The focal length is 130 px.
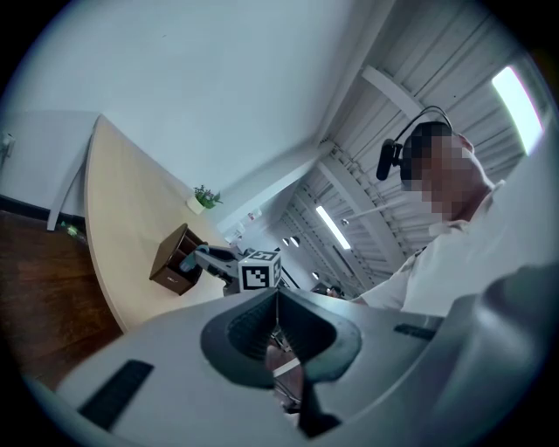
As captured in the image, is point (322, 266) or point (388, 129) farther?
point (322, 266)

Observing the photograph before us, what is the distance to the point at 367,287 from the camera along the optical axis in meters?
3.511

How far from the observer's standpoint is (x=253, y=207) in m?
1.954

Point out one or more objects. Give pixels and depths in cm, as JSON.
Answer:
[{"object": "box", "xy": [175, 261], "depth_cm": 26.2}]

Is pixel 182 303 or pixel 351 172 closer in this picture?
pixel 182 303

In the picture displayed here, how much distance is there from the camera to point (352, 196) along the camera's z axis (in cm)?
194.9

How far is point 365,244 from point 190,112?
12.166 feet

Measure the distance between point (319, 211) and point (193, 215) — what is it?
91.15 inches

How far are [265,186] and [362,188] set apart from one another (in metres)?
1.626

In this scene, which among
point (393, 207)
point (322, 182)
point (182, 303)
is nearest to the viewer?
point (182, 303)

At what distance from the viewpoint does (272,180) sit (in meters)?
1.677

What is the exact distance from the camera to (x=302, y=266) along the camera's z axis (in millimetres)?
4374

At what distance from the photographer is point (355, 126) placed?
140.0cm

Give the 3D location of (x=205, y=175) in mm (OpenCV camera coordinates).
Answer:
(-658, -435, 1066)

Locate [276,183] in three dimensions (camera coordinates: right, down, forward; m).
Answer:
(-0.030, -0.533, 1.743)

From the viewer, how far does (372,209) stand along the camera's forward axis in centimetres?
166.6

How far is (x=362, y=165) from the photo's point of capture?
5.729 ft

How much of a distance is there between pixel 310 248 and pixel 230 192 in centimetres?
361.6
